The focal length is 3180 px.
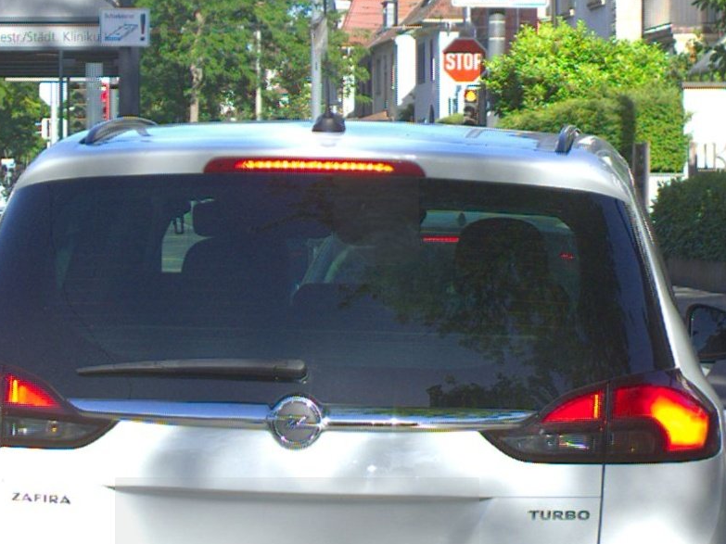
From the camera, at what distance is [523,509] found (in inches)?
245

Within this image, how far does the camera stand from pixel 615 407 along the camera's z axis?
6.24 metres

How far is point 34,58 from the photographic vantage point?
34.9 meters

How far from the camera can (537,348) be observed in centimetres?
628

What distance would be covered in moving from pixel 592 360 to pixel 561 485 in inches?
9.9

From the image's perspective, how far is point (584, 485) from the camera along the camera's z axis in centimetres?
623

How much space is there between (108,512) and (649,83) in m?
42.4

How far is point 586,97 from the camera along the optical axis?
5745 centimetres

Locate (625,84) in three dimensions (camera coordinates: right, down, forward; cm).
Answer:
(470, -334, 5699)

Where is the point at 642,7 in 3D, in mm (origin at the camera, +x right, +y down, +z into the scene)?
(5924, -5573, 67480)

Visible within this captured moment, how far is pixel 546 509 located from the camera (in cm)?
622

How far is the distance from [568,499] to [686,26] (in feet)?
201

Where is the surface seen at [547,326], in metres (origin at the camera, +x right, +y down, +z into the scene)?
(0.36, 0.11, 6.25)

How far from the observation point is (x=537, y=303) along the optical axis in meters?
6.28

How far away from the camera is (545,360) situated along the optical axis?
6.22 metres
